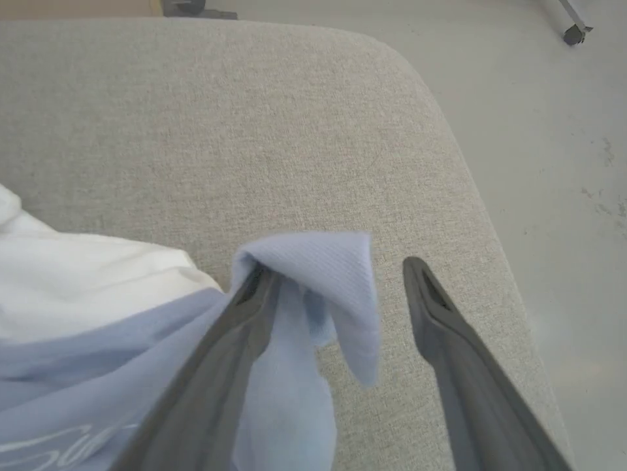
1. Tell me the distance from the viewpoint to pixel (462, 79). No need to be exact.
I'd estimate 0.83 meters.
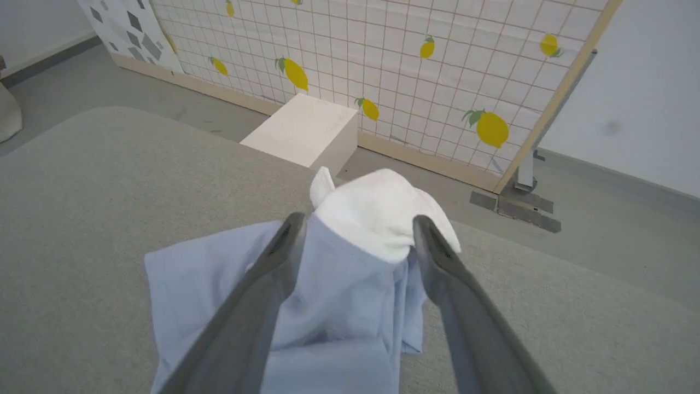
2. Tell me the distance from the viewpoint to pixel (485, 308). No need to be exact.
I'd estimate 0.07 meters.
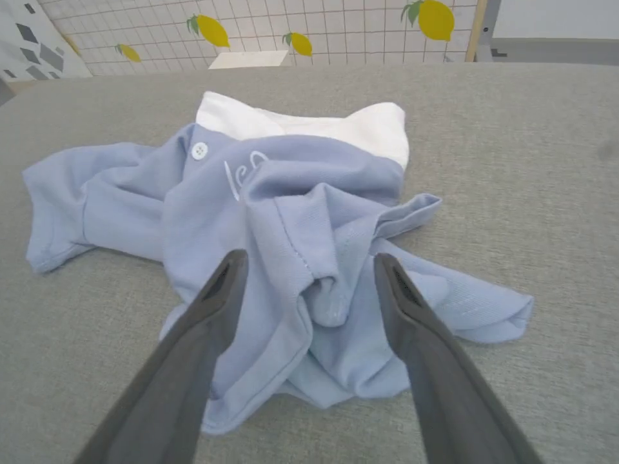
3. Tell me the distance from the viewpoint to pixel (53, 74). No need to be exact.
I'd estimate 1.17 meters.
